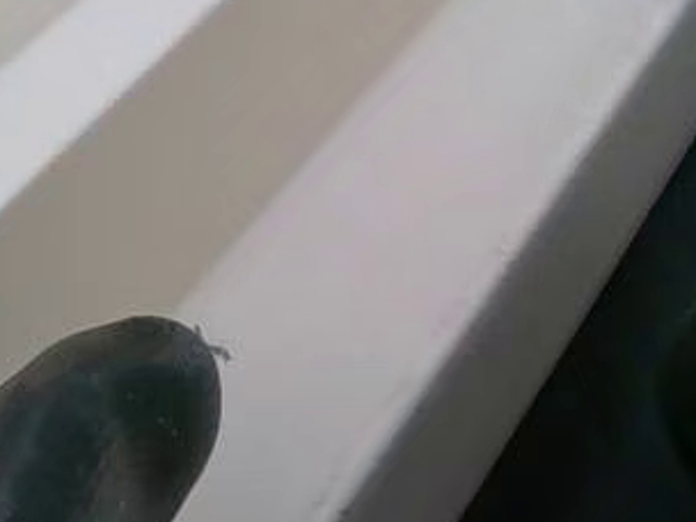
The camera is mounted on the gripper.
Tell me the distance from the camera to the spot at pixel x=81, y=353. Roughly is fine. Say it as you would aloud. Answer: three inches
Give me the range from the camera to the spot at pixel x=660, y=404. Roughly is fine. Say it as you would aloud. Answer: four inches
Camera distance of the spot at pixel x=149, y=339? Roughly is fine. Say it as you would aloud. Answer: three inches
Is the spot at pixel x=257, y=241 nearer than 3 inches to the camera or not? Return a boolean. Answer: false
How far into the scene is the spot at pixel x=463, y=509, counting from the camera? Roughly is fine. Say it as you would aloud. Answer: five inches
Would you say the spot at pixel x=692, y=374 lies more than 8 inches from where the camera is? Return a boolean. Answer: false
If I drew a straight line from the spot at pixel x=660, y=404 to the spot at pixel x=463, y=509, how long would it be? Roughly is fine. Say it as you would aloud. Answer: one inch
What's the straight distance from the spot at pixel x=81, y=353 over to the spot at pixel x=692, y=374? Roughly is fine. Say it as you would aloud. Answer: two inches
